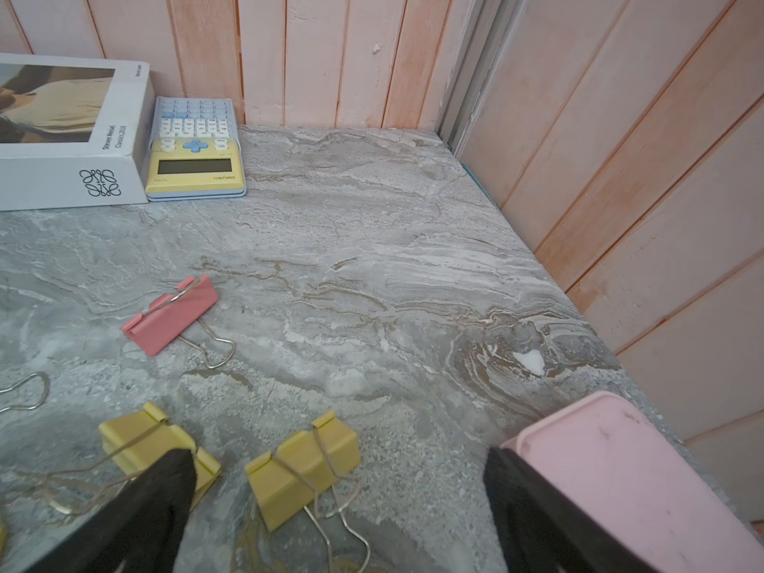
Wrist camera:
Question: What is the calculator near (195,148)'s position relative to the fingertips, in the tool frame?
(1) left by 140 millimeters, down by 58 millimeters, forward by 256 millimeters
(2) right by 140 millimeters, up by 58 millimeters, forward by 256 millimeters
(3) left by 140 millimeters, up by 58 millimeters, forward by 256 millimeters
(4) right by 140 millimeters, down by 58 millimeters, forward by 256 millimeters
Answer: 3

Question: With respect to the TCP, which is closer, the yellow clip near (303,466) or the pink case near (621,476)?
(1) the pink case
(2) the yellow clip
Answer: 2

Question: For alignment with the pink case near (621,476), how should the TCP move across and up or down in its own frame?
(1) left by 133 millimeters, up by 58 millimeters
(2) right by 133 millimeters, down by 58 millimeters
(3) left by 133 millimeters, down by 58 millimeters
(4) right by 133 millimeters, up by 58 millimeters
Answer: 2

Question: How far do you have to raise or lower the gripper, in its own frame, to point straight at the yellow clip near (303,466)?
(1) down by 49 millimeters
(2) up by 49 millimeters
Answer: 1

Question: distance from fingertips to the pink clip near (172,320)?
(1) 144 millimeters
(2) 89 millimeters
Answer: 1

